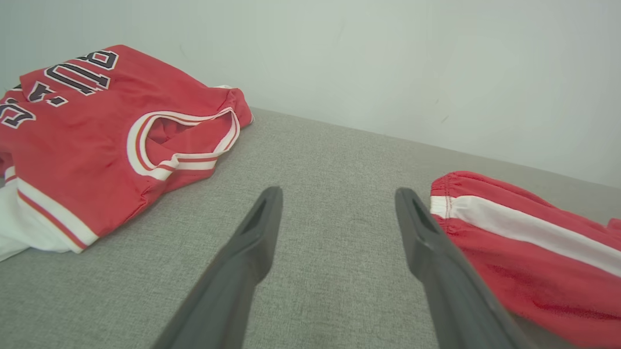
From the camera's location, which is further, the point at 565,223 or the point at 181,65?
the point at 181,65

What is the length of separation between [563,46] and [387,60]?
34.6 cm

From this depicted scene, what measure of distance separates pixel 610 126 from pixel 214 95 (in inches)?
32.43

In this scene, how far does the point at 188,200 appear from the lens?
0.819 feet

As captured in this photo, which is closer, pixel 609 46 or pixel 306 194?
pixel 306 194

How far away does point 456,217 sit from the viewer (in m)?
0.209

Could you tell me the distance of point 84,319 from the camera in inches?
6.54

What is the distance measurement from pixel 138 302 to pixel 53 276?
0.204 ft

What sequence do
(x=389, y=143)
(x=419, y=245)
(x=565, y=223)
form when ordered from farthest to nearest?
(x=389, y=143) > (x=565, y=223) > (x=419, y=245)

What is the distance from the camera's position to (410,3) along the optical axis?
1.698 ft

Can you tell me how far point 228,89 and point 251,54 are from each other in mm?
255

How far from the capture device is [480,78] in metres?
0.562

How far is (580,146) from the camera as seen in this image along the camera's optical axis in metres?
0.599

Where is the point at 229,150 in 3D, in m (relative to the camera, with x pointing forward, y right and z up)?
(0.325, -0.090, 0.027)

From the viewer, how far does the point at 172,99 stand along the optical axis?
345mm

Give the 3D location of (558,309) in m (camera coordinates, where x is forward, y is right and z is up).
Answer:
(0.171, 0.169, -0.092)

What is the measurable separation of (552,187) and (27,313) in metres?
0.573

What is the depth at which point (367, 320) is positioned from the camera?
18.2 cm

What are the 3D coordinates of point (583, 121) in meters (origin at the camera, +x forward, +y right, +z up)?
(0.573, 0.609, 0.121)

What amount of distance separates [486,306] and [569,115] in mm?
755

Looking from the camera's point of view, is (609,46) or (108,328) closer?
(108,328)

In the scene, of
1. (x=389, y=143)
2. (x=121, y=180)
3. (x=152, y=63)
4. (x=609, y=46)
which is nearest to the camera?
(x=121, y=180)

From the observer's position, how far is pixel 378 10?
0.531 metres
